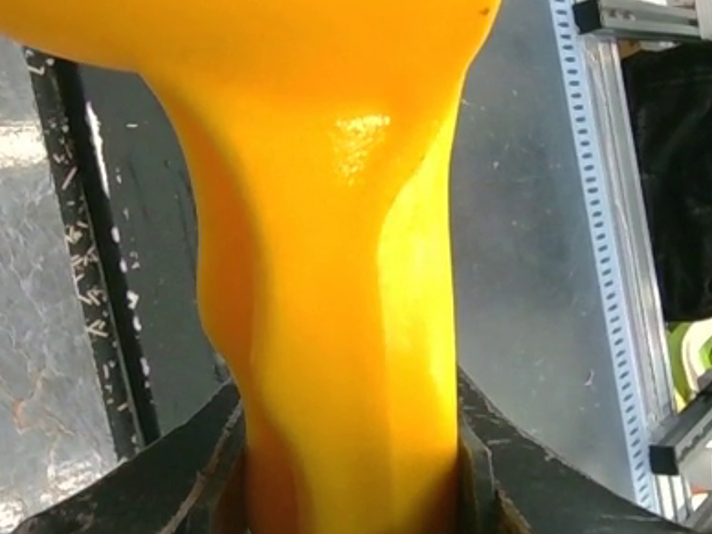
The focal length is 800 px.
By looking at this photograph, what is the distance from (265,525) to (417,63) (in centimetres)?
4.7

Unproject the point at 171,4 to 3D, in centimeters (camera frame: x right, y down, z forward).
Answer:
(-1.7, -2.5, 7.4)

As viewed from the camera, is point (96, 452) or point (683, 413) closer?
point (96, 452)

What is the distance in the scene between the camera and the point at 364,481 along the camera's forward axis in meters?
0.086

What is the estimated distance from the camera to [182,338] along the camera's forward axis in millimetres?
401

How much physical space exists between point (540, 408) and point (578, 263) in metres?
0.144

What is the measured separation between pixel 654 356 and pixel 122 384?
1.938ft

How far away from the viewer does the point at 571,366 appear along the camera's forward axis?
0.674 metres

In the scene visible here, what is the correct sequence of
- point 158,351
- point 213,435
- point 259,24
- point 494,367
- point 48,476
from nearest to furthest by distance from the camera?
point 259,24 → point 213,435 → point 48,476 → point 158,351 → point 494,367

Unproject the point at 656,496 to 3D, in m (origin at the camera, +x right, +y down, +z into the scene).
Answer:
(0.294, 0.225, 0.771)

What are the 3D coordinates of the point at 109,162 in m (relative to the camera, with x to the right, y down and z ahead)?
(-0.118, -0.050, 0.381)

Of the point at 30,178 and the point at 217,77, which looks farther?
the point at 30,178

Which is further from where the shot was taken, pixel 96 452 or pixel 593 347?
pixel 593 347

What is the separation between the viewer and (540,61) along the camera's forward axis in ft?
2.228

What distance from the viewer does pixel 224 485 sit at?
8.6cm

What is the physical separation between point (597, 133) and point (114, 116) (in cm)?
50.1

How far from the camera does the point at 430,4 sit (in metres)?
0.077

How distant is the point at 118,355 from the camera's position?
1.241 feet

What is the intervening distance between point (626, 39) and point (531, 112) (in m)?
0.205

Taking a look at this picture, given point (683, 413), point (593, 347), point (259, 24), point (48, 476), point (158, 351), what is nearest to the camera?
point (259, 24)

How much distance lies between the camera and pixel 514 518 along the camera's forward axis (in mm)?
74

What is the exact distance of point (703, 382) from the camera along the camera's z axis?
35.17 inches

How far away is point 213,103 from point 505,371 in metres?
0.545
